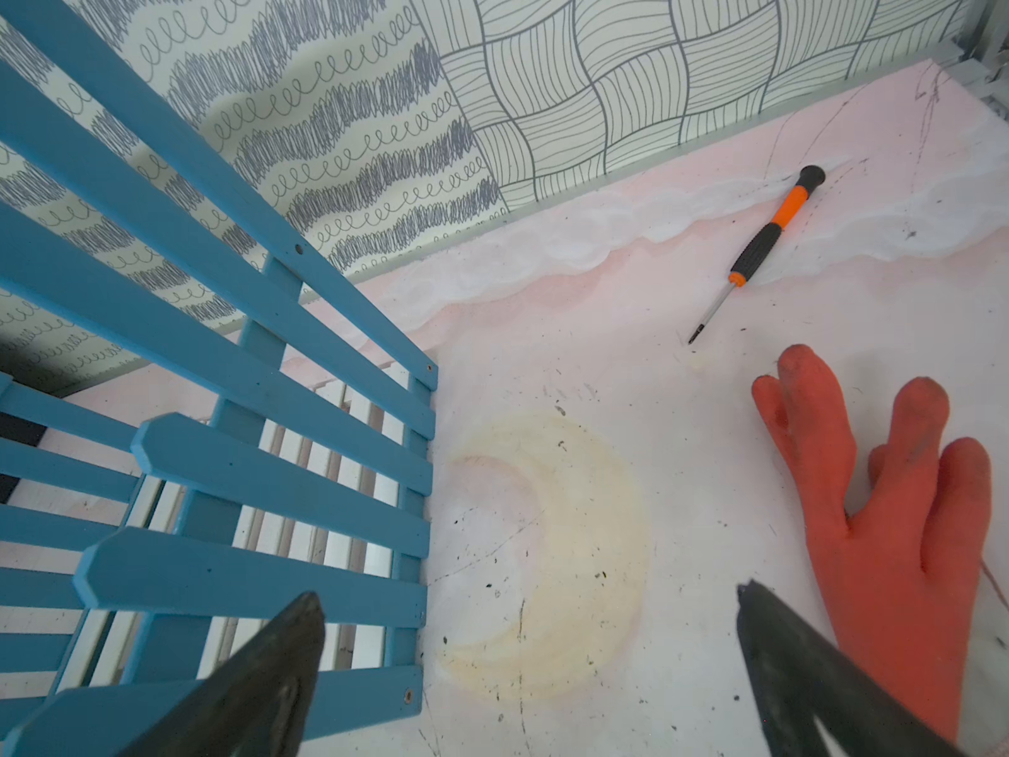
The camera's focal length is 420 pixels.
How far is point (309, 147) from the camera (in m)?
0.36
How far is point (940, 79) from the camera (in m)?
0.30
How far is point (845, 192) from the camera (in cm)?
28.3
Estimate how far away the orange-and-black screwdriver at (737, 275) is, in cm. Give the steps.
Real size ≈ 14.0 cm
Edges: (688, 340), (819, 167)
Size in the image = √((819 − 688)² + (340 − 167)²) = 217 px
Depth = focal length × real size ÷ size in the image = 420 × 14.0 ÷ 217 = 27.1 cm
